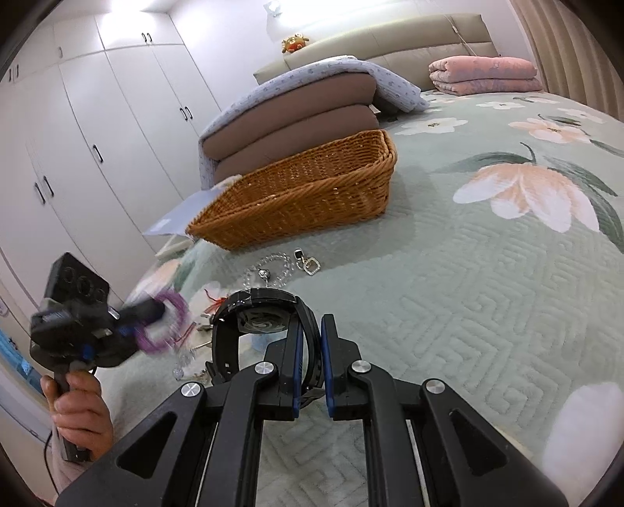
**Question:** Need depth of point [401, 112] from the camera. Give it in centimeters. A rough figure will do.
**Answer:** Looks like 74cm.

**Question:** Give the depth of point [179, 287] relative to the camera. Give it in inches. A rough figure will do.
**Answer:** 13in from the camera.

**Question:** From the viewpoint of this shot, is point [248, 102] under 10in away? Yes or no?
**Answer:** no

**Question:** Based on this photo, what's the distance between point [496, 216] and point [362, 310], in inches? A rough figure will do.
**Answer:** About 6in apart.

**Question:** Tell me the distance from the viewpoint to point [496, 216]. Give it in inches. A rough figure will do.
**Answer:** Roughly 7in.

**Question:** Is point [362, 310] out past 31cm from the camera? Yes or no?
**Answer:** no

